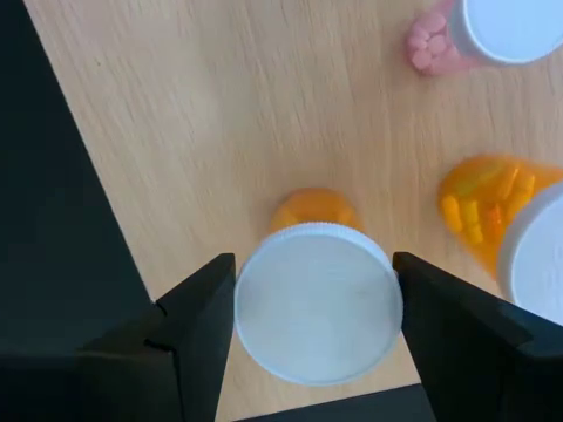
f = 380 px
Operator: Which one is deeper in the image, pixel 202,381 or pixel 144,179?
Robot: Pixel 144,179
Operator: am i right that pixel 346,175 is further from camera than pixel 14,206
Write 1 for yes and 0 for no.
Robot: 0
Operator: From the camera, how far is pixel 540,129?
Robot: 14.2 centimetres
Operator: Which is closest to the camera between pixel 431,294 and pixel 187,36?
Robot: Pixel 431,294
